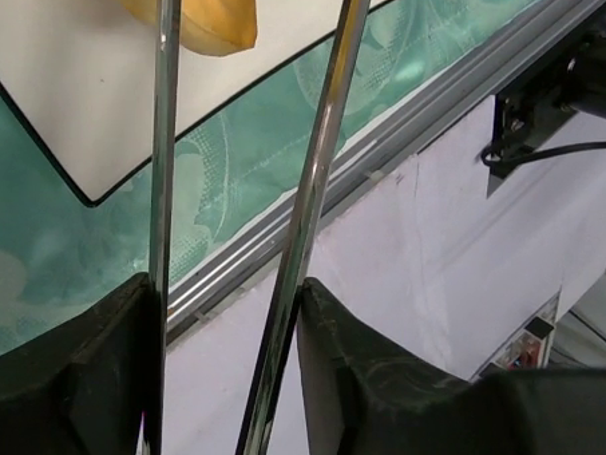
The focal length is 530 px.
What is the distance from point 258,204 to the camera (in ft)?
1.005

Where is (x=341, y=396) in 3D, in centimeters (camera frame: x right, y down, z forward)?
(0.6, 2.5, 7.9)

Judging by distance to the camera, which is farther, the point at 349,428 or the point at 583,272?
the point at 583,272

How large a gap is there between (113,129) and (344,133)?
0.158 metres

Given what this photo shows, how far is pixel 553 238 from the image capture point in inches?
28.30

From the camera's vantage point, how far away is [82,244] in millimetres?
246

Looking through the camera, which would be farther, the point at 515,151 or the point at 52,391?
the point at 515,151

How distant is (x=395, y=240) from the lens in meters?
0.446

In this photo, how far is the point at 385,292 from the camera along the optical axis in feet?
1.579

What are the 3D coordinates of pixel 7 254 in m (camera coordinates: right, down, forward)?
(-0.133, 0.012, 0.223)

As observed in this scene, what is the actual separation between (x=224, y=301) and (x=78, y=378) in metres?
0.266

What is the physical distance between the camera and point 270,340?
13.2cm

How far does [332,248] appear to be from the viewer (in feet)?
1.278

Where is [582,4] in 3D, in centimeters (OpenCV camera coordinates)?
(23.3, -18.7, 46.6)

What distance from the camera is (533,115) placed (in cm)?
48.3

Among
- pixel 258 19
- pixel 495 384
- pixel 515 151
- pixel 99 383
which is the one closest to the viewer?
pixel 495 384

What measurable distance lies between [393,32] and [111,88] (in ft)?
0.607

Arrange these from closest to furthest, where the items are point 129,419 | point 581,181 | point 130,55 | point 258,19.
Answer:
point 129,419
point 130,55
point 258,19
point 581,181

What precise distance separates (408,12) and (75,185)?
22.4 centimetres

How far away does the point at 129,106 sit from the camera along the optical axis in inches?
8.48

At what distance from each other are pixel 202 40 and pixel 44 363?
0.411 feet

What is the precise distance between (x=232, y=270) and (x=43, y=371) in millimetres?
260
